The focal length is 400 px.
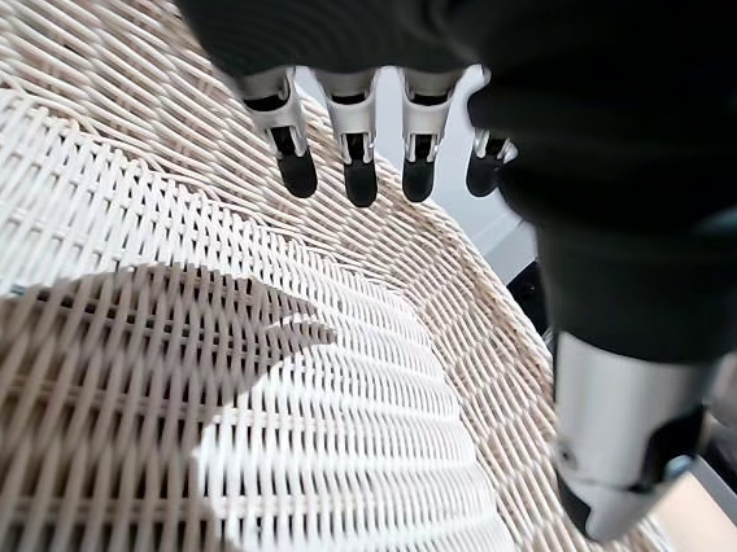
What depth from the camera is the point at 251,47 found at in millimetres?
77

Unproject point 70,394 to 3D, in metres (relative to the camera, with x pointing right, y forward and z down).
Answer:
(-0.073, 0.098, 0.029)

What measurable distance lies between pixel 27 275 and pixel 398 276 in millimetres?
207

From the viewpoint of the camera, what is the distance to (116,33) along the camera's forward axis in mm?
158

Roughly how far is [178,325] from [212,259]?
42 mm

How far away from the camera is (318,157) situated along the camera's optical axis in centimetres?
21.5

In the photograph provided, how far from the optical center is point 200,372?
0.129 metres

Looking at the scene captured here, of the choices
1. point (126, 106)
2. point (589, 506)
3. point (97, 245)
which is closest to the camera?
point (589, 506)

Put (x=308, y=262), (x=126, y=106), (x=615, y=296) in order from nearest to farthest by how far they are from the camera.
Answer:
(x=615, y=296) → (x=126, y=106) → (x=308, y=262)

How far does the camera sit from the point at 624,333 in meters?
0.055

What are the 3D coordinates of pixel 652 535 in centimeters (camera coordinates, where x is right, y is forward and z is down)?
(12.4, 17.0, 11.4)

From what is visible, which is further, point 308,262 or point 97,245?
point 308,262

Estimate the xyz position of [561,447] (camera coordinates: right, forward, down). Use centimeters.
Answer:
(3.6, 7.4, 3.2)

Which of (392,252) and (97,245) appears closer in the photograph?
(97,245)

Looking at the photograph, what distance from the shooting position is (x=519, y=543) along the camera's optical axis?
187 millimetres

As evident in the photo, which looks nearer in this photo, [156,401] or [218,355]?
[156,401]

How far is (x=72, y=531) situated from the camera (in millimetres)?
80

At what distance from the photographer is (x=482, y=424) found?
0.227 metres

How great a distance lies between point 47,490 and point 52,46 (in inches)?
5.90

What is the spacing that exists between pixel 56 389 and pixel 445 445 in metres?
0.165

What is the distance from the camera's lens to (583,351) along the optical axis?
0.200 ft

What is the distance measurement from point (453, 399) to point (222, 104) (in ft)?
0.640

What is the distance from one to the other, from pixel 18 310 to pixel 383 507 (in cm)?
12.9
